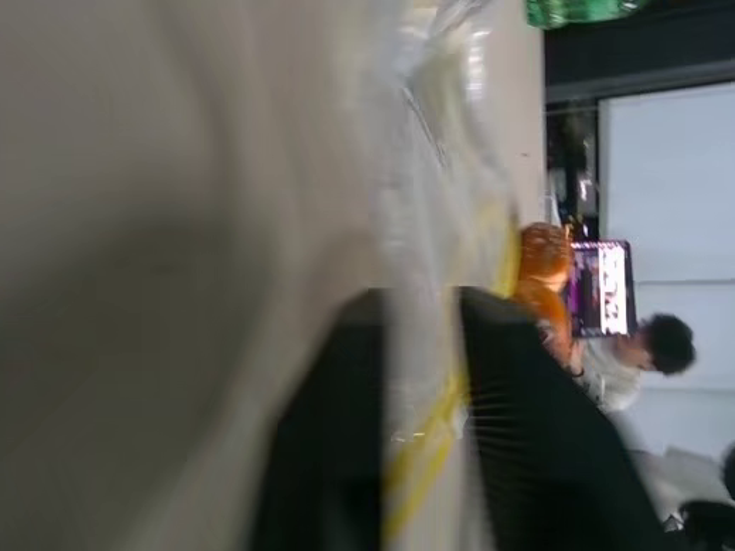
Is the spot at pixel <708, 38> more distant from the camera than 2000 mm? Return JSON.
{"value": false}
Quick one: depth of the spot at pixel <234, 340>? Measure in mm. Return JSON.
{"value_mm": 89}
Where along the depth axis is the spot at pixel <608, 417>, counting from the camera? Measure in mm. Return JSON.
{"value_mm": 70}
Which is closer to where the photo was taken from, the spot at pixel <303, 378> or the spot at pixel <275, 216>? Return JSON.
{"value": "spot at pixel <303, 378>"}
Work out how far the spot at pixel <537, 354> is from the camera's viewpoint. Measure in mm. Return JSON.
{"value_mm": 77}
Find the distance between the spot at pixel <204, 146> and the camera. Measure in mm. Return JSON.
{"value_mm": 89}
